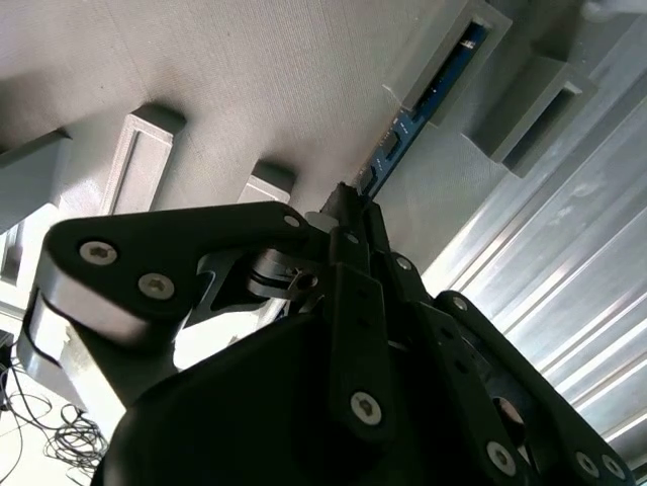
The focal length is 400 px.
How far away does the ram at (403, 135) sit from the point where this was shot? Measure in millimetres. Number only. 134
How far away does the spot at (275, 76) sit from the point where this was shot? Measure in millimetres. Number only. 143
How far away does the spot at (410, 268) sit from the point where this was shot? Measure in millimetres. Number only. 127
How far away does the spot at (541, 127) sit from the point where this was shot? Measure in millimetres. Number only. 128
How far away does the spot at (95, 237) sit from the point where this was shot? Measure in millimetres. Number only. 80
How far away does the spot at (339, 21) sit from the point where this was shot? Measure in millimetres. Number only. 134
